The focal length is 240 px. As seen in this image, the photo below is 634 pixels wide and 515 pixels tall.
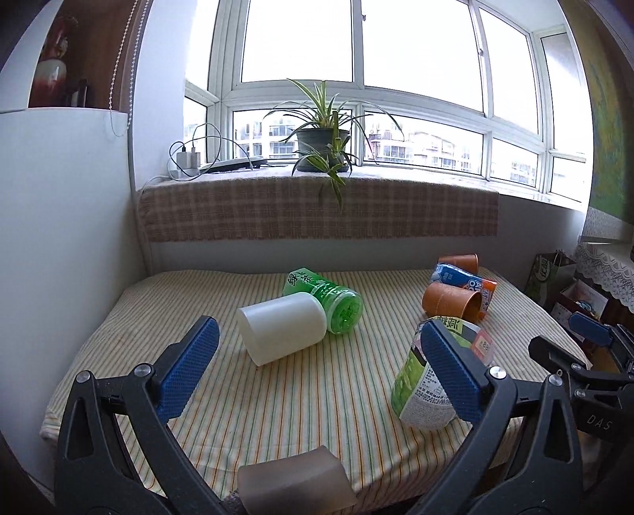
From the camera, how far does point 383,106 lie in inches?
41.80

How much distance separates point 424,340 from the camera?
0.317 ft

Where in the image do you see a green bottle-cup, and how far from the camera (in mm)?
[337, 301], 298 mm

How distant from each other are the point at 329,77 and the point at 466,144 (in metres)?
0.901

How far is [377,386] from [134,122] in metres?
0.684

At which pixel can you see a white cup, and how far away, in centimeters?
(281, 333), 25.0 centimeters

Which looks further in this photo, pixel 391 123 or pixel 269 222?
pixel 391 123

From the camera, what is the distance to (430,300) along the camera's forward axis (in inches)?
13.29

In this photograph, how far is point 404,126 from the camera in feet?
3.773

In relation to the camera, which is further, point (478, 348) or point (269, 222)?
point (269, 222)

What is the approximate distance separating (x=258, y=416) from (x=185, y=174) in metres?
0.633

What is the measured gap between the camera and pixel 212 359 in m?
0.261

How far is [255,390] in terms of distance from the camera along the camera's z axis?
228 mm

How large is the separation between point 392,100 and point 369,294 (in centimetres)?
110.2

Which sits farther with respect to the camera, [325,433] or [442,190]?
[442,190]

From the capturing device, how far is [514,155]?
4.003 feet

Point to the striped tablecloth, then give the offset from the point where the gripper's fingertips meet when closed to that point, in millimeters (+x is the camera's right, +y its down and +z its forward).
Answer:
(297, 396), offset (-21, 118, 94)

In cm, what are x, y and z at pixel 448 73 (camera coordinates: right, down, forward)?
(78.4, -106.8, 101.5)

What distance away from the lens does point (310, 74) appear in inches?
38.98

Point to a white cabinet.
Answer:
(60,238)

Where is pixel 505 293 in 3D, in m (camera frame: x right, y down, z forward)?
(0.394, 0.088, 0.397)
